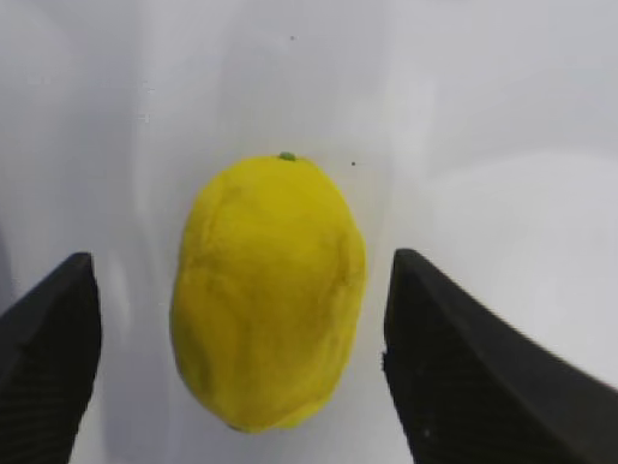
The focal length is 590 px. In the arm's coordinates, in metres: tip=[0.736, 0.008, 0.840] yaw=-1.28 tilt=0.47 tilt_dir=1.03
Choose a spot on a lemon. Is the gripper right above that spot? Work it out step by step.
Lemon: at (267, 289)
Spot straight below the gripper: (249, 280)
Offset right in the picture ~ 0.004 m
Offset up in the picture ~ -0.001 m
Picture right, in the arm's axes = (cos(yaw), sin(yaw)) = (cos(-1.28), sin(-1.28)) = (0.287, -0.958)
Picture up, in the arm's axes = (-sin(yaw), cos(yaw)) = (0.958, 0.287)
Move = offset right * picture right + offset up * picture up = 0.004 * (0.287, -0.958) + (-0.001) * (0.958, 0.287) = (0.000, -0.004) m
New position = tip + move = (0.736, 0.008) + (0.000, -0.004) = (0.736, 0.004) m
Length of the move = sqrt(0.000**2 + (-0.004)**2) = 0.004 m
Lined up (within 0.02 m)? 0.004 < 0.02, so yes
